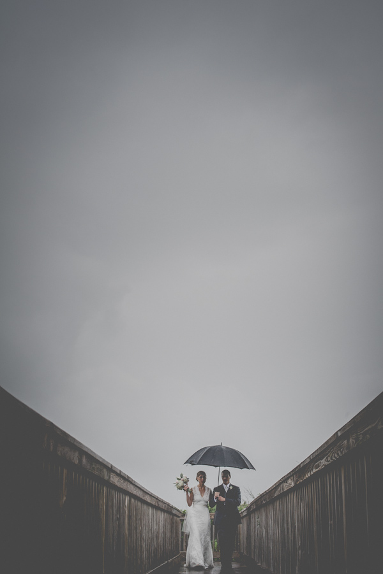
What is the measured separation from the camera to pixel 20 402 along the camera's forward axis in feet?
8.29

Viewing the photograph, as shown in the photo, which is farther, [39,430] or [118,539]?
[118,539]

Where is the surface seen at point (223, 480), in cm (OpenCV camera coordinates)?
(60, 362, 957)

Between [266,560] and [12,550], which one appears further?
[266,560]

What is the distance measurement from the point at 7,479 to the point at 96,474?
1558mm

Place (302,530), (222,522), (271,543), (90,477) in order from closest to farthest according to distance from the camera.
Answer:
(90,477)
(302,530)
(271,543)
(222,522)

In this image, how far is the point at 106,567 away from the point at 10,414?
2504 mm

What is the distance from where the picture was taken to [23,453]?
8.70 feet

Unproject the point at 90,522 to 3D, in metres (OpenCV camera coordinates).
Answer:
(-0.77, 1.79, 3.87)

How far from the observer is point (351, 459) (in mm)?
3234

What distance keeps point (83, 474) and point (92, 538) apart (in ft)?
1.93

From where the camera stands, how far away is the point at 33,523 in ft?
9.05

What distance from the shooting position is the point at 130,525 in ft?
18.5

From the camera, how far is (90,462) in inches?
152

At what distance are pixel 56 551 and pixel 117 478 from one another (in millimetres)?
1721

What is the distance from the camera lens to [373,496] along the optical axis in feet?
9.26

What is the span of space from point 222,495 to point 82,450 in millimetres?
6599

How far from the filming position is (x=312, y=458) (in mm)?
4203

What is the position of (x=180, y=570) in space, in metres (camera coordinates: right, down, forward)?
(-0.19, 5.26, 9.45)

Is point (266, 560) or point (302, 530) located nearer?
point (302, 530)

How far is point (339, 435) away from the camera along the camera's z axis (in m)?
3.30

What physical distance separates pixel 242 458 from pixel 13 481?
919cm

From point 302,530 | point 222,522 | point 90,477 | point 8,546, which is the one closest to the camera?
point 8,546
